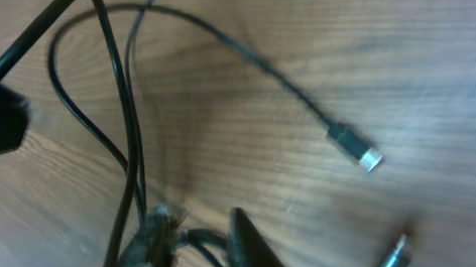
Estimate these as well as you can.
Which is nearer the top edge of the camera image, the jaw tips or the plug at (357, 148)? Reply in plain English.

The plug at (357, 148) is nearer the top of the camera image than the jaw tips.

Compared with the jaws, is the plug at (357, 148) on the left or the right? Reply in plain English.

The plug at (357, 148) is positioned to the gripper's right.

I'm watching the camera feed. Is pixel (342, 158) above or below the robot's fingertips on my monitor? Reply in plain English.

Pixel (342, 158) appears above the robot's fingertips in the picture.

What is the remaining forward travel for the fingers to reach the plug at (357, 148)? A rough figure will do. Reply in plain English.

The approach-axis offset between the TCP and the plug at (357, 148) is 8 centimeters.

